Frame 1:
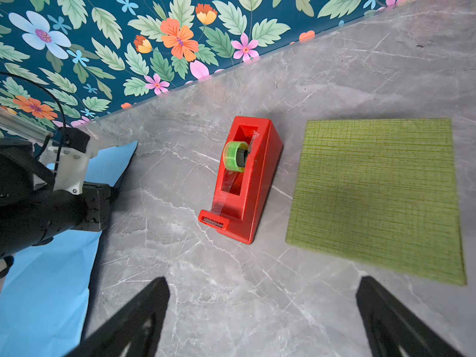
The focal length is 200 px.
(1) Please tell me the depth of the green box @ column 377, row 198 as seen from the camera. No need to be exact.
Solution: 17 centimetres
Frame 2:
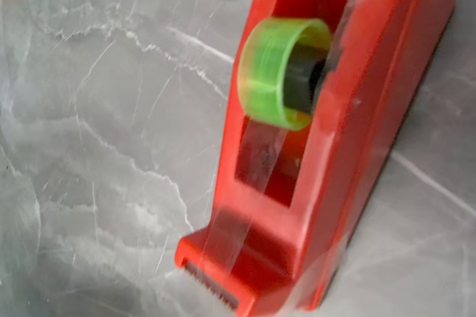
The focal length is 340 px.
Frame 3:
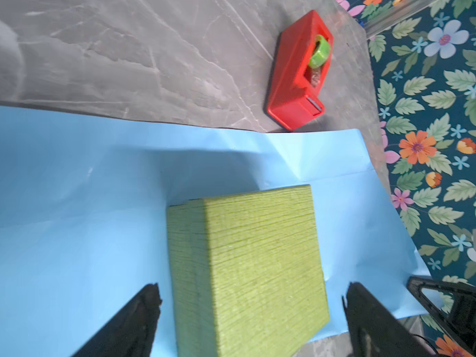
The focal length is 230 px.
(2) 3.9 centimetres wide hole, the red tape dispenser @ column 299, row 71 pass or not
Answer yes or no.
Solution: no
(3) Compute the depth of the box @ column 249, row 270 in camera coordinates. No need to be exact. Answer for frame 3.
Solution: 18 centimetres
